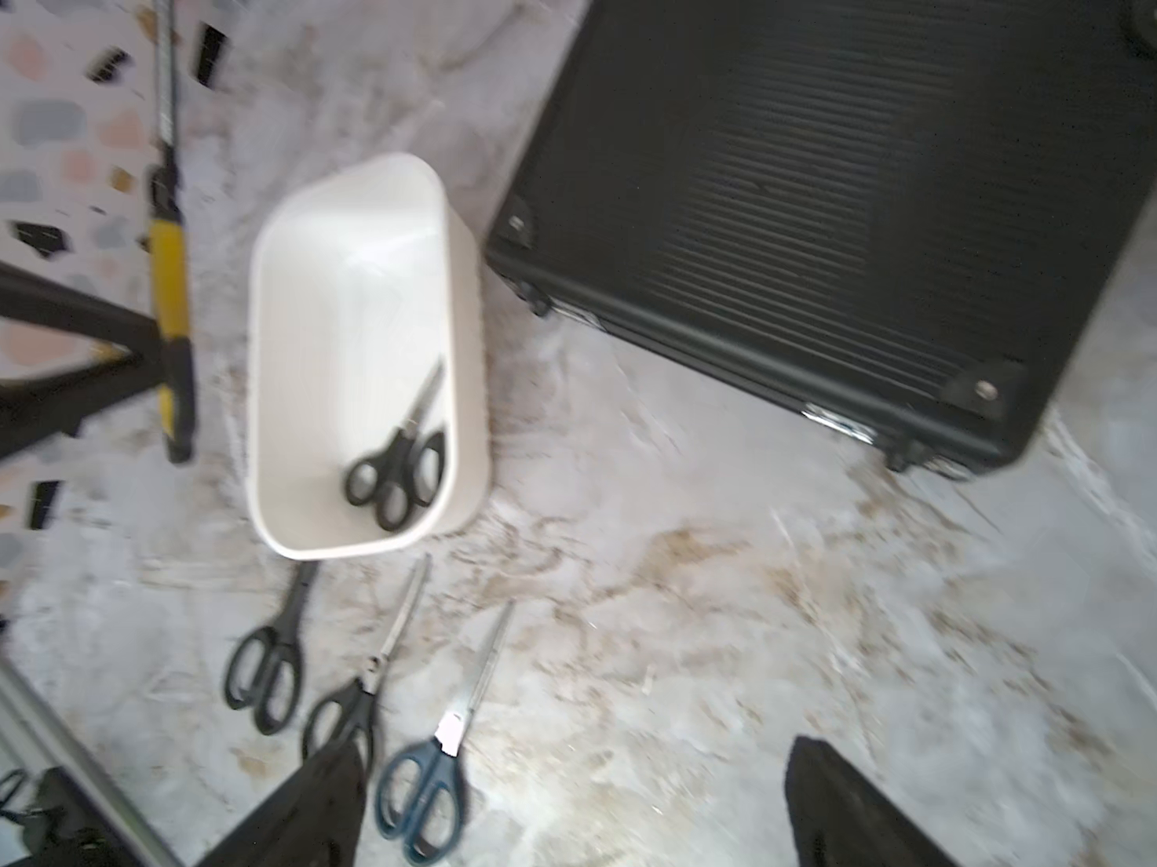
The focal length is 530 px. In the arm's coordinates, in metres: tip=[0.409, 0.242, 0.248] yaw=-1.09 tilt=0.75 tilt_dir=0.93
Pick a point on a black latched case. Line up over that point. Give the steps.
Black latched case: pixel (832, 198)
Spot straight below the gripper: (727, 640)
Error right in the image ≈ 0.065 m
Error up in the image ≈ 0.200 m
Image right, in the arm's axes = (cos(yaw), sin(yaw)) = (cos(-1.09), sin(-1.09)) = (0.462, -0.887)
Image up, in the arm's axes = (-sin(yaw), cos(yaw)) = (0.887, 0.462)
Move = error right * image right + error up * image up = 0.065 * (0.462, -0.887) + 0.200 * (0.887, 0.462) = (0.207, 0.035) m
New position = tip + move = (0.409, 0.242) + (0.207, 0.035) = (0.616, 0.277) m
Distance to move = sqrt(0.207^2 + 0.035^2) = 0.210 m
Already lined up (within 0.02 m)? 0.210 >= 0.02, so no
